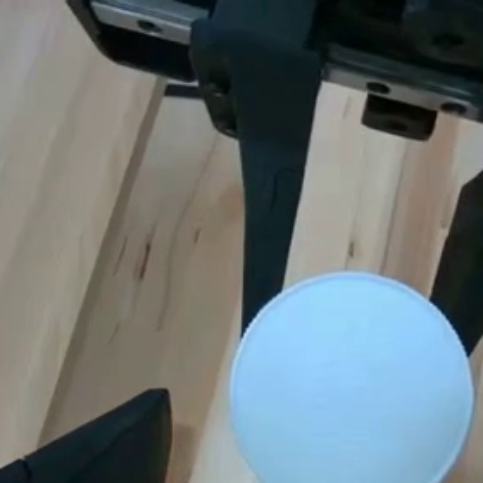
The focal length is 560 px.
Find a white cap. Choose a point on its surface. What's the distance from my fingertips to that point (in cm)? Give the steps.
Where the fingertips would meet: at (342, 413), depth ≈ 11.0 cm
White cap: at (351, 380), depth ≈ 9.4 cm
Forward = object depth - fingertip depth = 9.4 - 11.0 = -1.6 cm
Right of the fingertips ≈ 0.0 cm
Down from the fingertips ≈ -0.8 cm
Total distance = √(forward² + right² + down²) = √((-1.6)² + 0.0² + (-0.8)²) = 1.8 cm
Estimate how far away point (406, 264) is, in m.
0.40
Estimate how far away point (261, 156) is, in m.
0.12
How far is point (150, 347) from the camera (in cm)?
41.0
